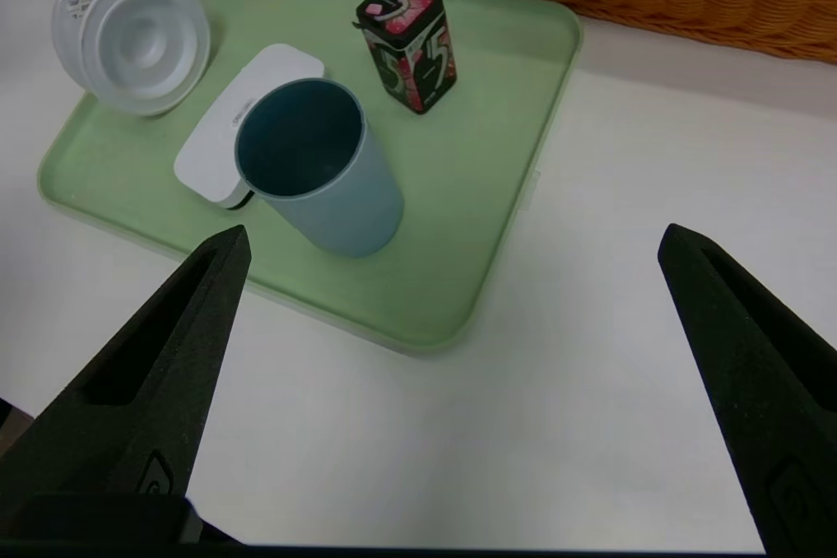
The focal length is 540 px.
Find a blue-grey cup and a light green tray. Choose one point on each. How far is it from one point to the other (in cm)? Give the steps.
Blue-grey cup: at (313, 165), depth ≈ 33.5 cm
Light green tray: at (400, 293), depth ≈ 34.5 cm
Offset in the image plane ≈ 9.7 cm
Depth offset = 34.5 - 33.5 = 1.0 cm
Total distance = √(offset in the image plane² + depth offset²) = √(9.7² + 1.0²) = 9.8 cm
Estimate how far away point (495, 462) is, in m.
0.302
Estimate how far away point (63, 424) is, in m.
0.069
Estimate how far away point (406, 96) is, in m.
0.369
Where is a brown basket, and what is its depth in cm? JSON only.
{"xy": [835, 13], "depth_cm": 28.4}
